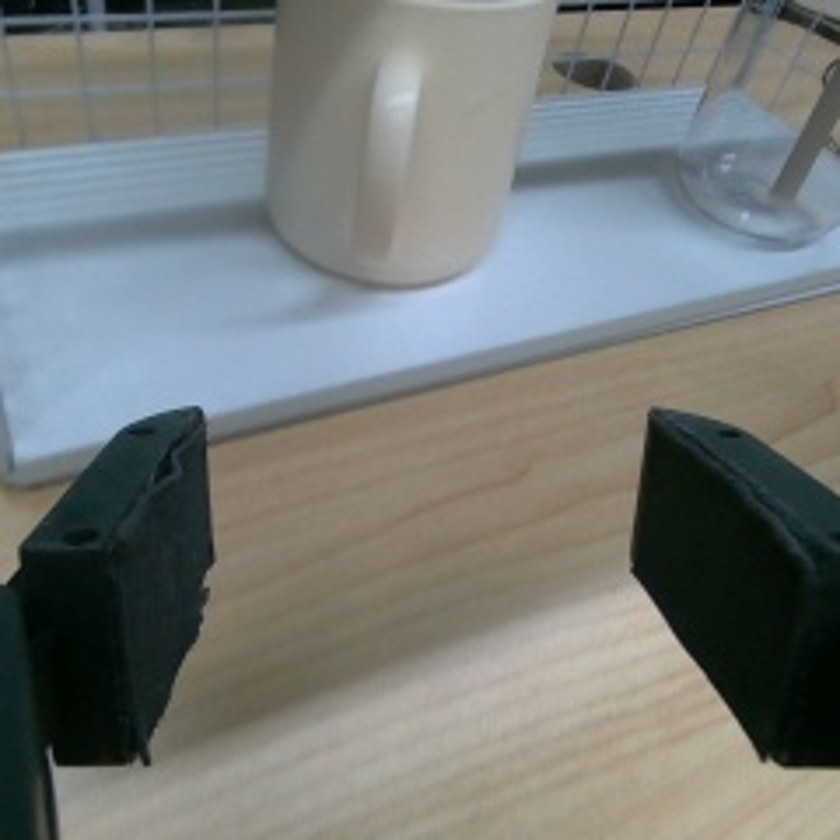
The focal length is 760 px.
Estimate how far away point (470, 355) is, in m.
0.24
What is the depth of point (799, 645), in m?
0.07
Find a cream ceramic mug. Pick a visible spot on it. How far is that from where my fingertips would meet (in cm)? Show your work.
Where the fingertips would meet: at (415, 470), depth ~ 11.4 cm
Cream ceramic mug: at (404, 75), depth ~ 19.9 cm
Forward = object depth - fingertip depth = 19.9 - 11.4 = 8.5 cm
Right of the fingertips ~ 0.5 cm
Down from the fingertips ~ -9.8 cm
Total distance = sqrt(forward**2 + right**2 + down**2) = sqrt(8.5**2 + 0.5**2 + (-9.8)**2) = 13.0 cm
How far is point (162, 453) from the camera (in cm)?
8.7
